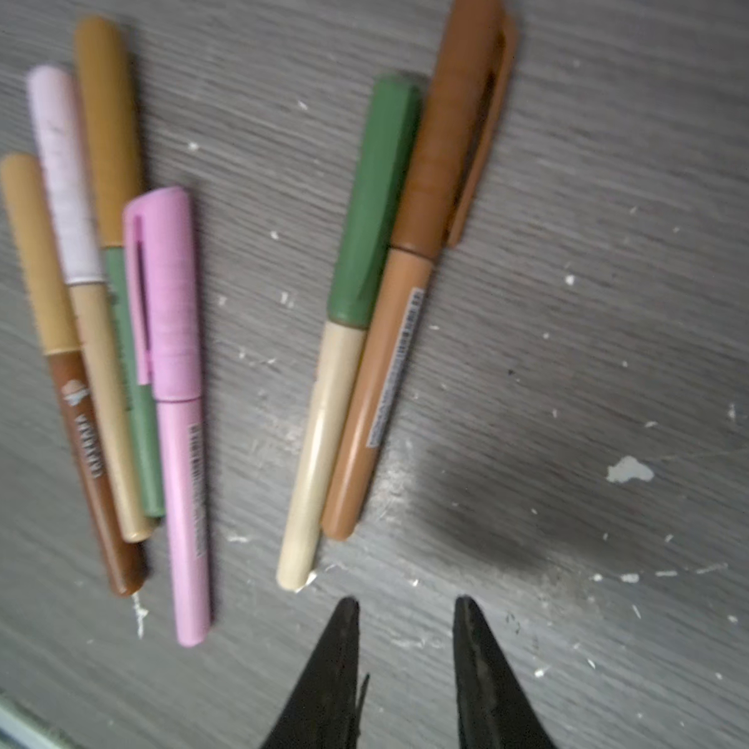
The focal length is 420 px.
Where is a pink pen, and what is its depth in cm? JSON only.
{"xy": [158, 230], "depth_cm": 11.6}
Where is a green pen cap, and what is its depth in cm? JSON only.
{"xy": [392, 123], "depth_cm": 9.8}
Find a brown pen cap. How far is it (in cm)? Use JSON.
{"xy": [479, 42], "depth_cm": 9.3}
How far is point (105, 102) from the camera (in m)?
0.116
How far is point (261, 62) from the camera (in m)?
0.117
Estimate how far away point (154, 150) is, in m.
0.128
